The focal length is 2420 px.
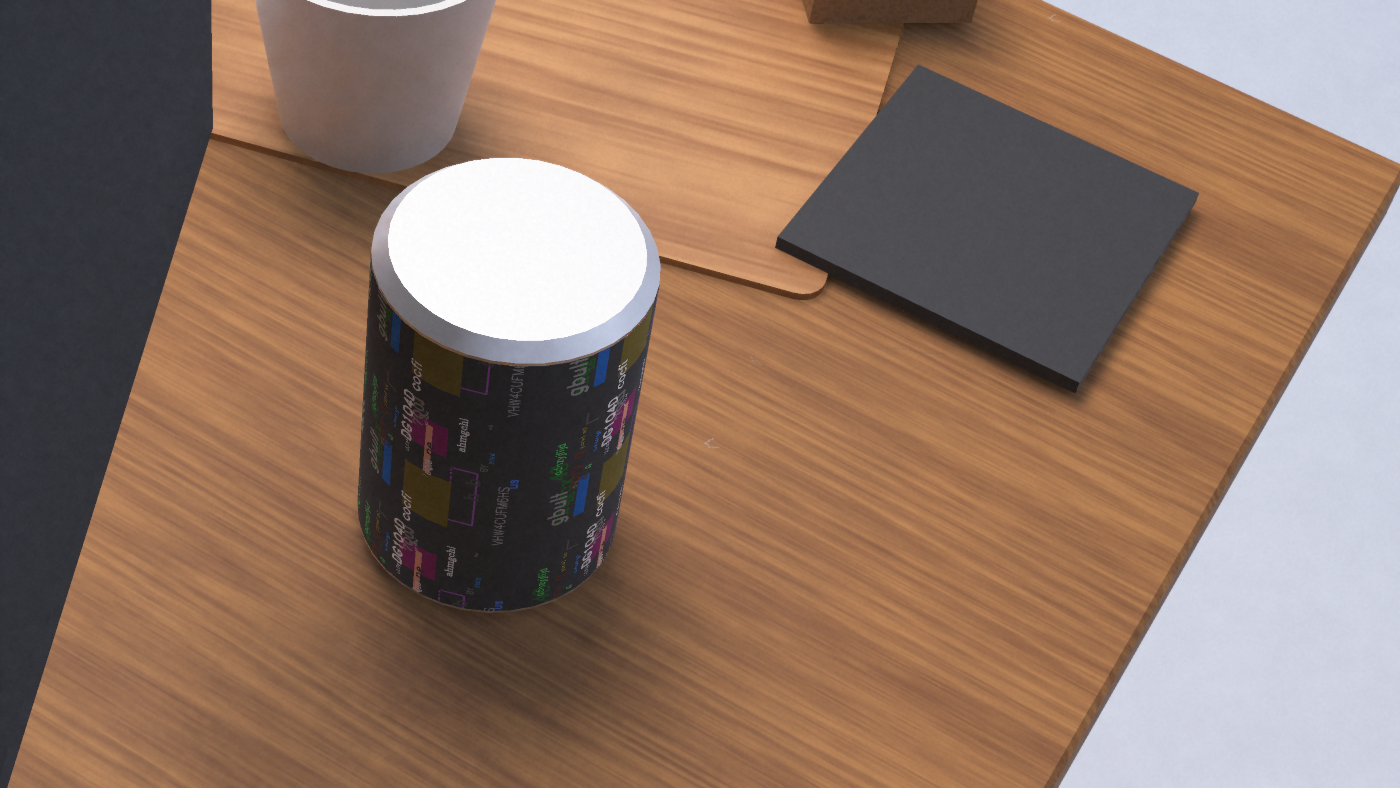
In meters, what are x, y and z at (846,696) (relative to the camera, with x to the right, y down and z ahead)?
(0.041, 0.084, 0.671)

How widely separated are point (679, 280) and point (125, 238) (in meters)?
0.271

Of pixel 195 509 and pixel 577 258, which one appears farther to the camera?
pixel 195 509

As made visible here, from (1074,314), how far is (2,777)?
15.87 inches

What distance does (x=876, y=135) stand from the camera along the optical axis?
2.690 feet

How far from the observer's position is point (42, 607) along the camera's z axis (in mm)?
496

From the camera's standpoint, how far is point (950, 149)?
0.820m

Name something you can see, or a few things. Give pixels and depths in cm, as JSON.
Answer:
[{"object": "can", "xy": [502, 380], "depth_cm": 59.8}]

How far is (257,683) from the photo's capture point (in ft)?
2.123

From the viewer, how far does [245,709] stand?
25.24 inches

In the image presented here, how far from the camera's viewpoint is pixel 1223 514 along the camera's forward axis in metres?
1.971

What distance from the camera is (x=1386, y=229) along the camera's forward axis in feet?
7.343

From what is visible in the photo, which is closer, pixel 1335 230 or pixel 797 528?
pixel 797 528

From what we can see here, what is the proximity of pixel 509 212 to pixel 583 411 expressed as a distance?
55mm

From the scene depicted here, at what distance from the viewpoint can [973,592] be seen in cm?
70.2

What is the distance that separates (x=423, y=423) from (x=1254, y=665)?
1.362m

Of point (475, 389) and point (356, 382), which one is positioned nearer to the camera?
point (475, 389)

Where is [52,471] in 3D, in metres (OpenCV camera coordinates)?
(-0.130, 0.016, 0.486)
